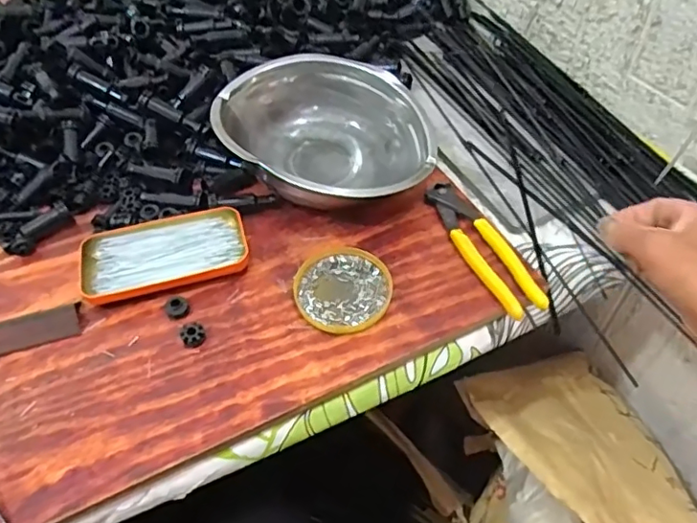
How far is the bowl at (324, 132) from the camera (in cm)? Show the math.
Opposite edges: (213, 130), (432, 130)
Actual size parallel to the image plane ~ 22.0 cm
Apparent size = 432 - 213 = 219 px
Focal length ~ 570 px
Distance = focal length * actual size / apparent size = 570 * 22.0 / 219 = 57.3 cm
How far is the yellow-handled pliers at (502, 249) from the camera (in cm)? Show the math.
Opposite edges: (439, 183), (542, 310)
Actual size parallel to the image plane ~ 15.1 cm
Apparent size = sqrt((542 - 439)**2 + (310 - 183)**2) = 164 px
Distance = focal length * actual size / apparent size = 570 * 15.1 / 164 = 52.5 cm
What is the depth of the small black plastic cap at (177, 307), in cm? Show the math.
Opposite edges: (164, 307), (190, 307)
Actual size parallel to the image plane ~ 2.2 cm
Apparent size = 190 - 164 = 26 px
Distance = focal length * actual size / apparent size = 570 * 2.2 / 26 = 48.2 cm
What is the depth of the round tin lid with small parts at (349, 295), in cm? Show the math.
Opposite edges: (292, 290), (393, 290)
Actual size parallel to the image plane ~ 8.8 cm
Apparent size = 393 - 292 = 101 px
Distance = focal length * actual size / apparent size = 570 * 8.8 / 101 = 49.7 cm
